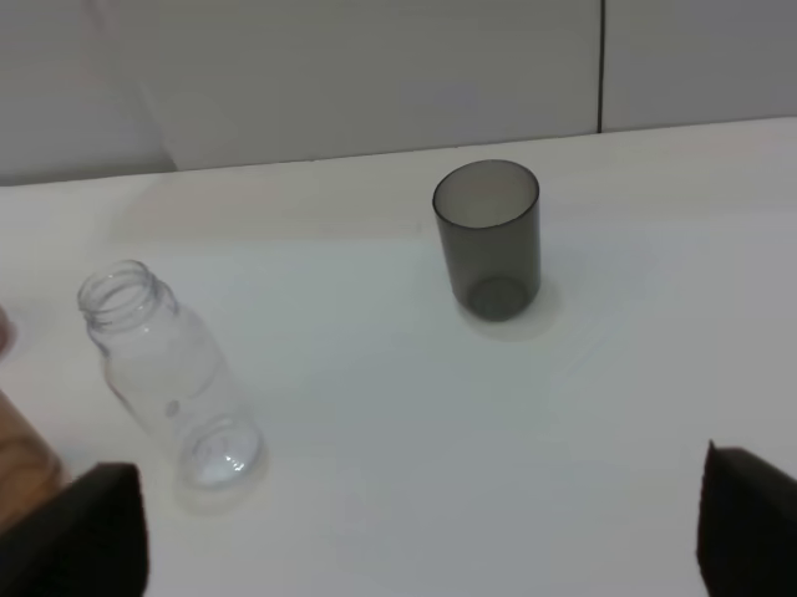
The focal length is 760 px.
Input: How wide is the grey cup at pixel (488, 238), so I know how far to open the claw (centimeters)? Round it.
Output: Approximately 7 cm.
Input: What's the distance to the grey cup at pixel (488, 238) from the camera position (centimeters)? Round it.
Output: Approximately 48 cm.
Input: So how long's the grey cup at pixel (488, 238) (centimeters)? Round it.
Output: Approximately 12 cm.
